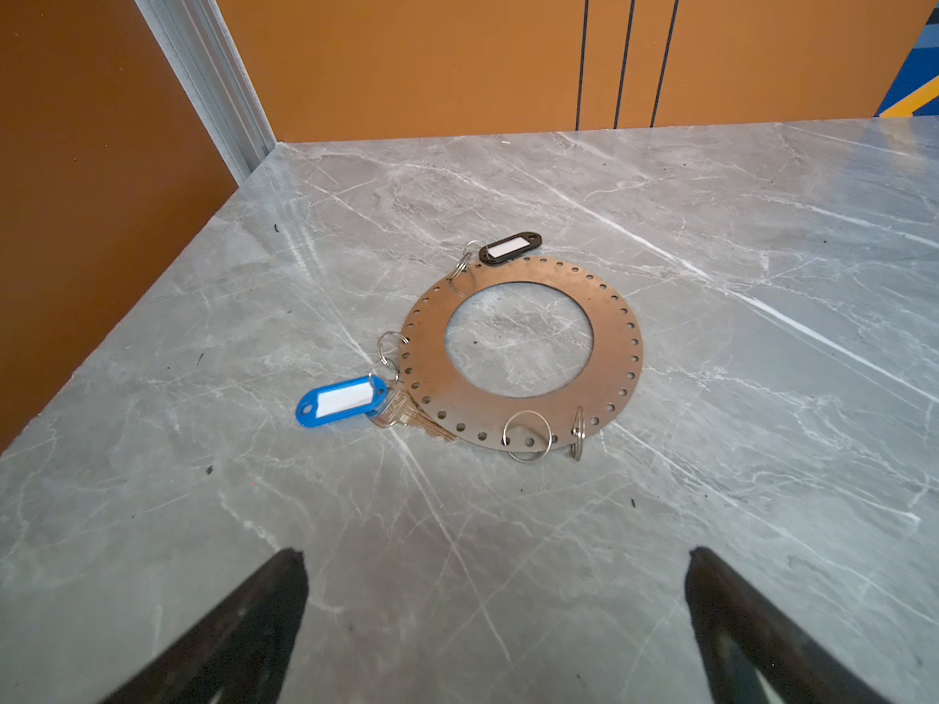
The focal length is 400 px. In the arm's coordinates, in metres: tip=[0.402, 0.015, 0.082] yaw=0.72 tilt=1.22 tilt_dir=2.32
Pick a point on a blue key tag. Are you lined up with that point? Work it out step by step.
Blue key tag: pixel (354, 397)
Going straight down, the gripper lands at: (504, 631)
Offset right in the picture ~ -0.078 m
Offset up in the picture ~ 0.099 m
Picture right, in the arm's axes = (cos(yaw), sin(yaw)) = (cos(0.72), sin(0.72)) = (0.752, 0.659)
Picture up, in the arm's axes = (-sin(yaw), cos(yaw)) = (-0.659, 0.752)
Move = offset right * picture right + offset up * picture up = -0.078 * (0.752, 0.659) + 0.099 * (-0.659, 0.752) = (-0.124, 0.023) m
New position = tip + move = (0.402, 0.015) + (-0.124, 0.023) = (0.278, 0.038) m
Length of the move = sqrt((-0.124)**2 + 0.023**2) = 0.126 m
Lined up (within 0.02 m)? 0.126 >= 0.02, so no
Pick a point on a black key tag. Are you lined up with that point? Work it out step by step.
Black key tag: pixel (519, 243)
Going straight down, the gripper lands at: (504, 631)
Offset right in the picture ~ 0.016 m
Offset up in the picture ~ 0.219 m
Picture right, in the arm's axes = (cos(yaw), sin(yaw)) = (cos(0.72), sin(0.72)) = (0.752, 0.659)
Picture up, in the arm's axes = (-sin(yaw), cos(yaw)) = (-0.659, 0.752)
Move = offset right * picture right + offset up * picture up = 0.016 * (0.752, 0.659) + 0.219 * (-0.659, 0.752) = (-0.132, 0.175) m
New position = tip + move = (0.402, 0.015) + (-0.132, 0.175) = (0.270, 0.190) m
Length of the move = sqrt((-0.132)**2 + 0.175**2) = 0.219 m
Lined up (within 0.02 m)? 0.219 >= 0.02, so no
